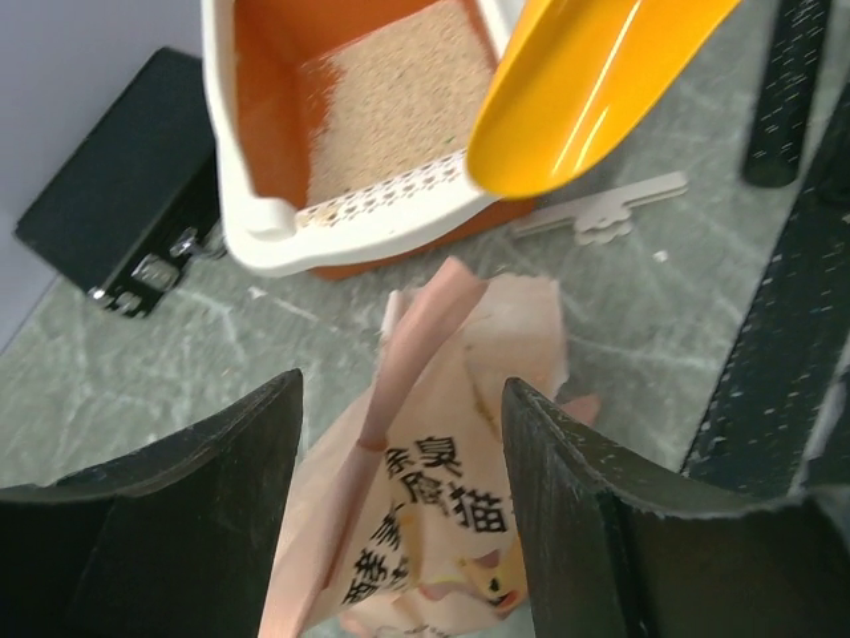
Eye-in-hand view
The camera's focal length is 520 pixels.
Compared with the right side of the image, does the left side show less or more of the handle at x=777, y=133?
less

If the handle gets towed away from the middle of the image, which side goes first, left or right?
right

